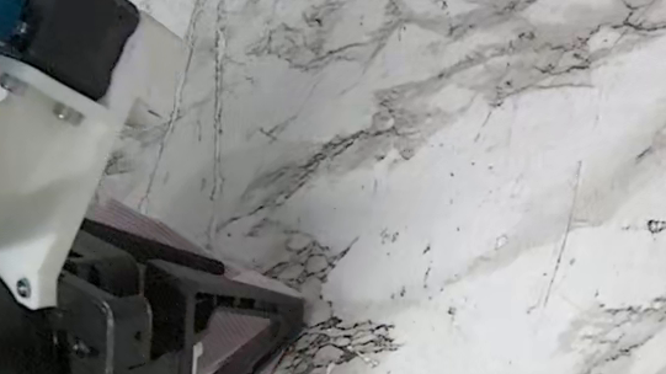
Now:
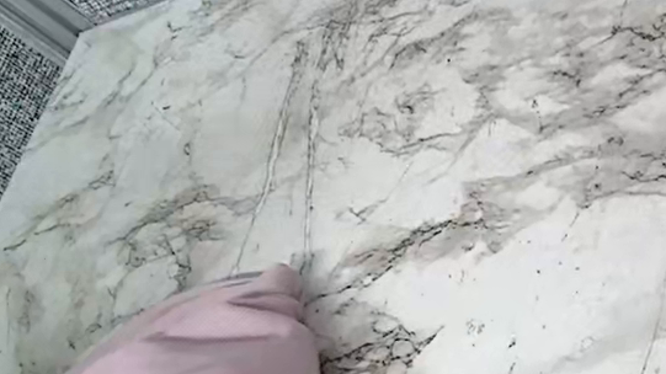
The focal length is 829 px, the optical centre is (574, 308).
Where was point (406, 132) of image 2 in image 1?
[315, 45]
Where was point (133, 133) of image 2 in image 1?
hidden
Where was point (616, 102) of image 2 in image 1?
out of view
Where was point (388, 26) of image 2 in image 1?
out of view
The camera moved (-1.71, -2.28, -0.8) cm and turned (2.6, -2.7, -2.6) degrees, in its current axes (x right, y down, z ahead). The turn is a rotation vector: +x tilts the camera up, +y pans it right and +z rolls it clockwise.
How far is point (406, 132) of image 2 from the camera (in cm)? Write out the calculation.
Same point in image 1: (315, 45)
Lens distortion: small, but non-square pixels can throw off triangulation
Estimated depth ≈ 43.3 cm
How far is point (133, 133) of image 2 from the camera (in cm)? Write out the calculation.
Same point in image 1: hidden, so can't triangulate
Estimated depth ≈ 59.5 cm
